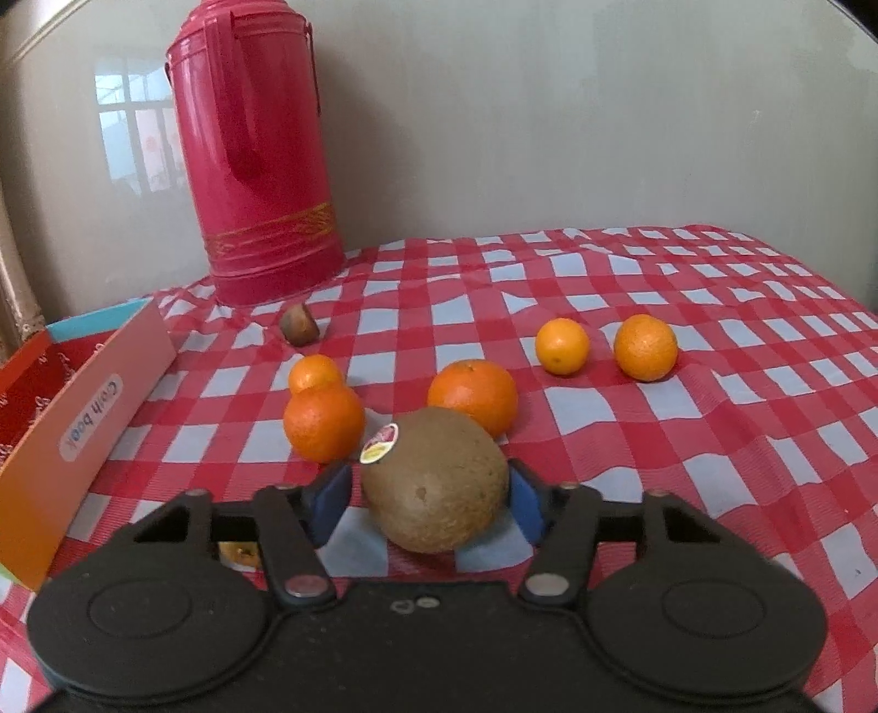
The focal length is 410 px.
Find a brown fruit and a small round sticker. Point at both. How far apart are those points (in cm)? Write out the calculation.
Brown fruit: at (437, 491), depth ≈ 12.9 cm
Small round sticker: at (382, 441), depth ≈ 14.7 cm
Offset across the image ≈ 2.4 cm
Depth offset = 14.7 − 12.9 = 1.8 cm
Straight-line distance = √(offset across the image² + depth offset²) = √(2.4² + 1.8²) = 3.0 cm
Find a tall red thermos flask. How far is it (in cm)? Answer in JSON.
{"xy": [242, 75], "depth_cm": 24.7}
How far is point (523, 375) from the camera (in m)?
0.233
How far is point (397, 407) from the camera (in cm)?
22.4
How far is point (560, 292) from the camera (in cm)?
31.7
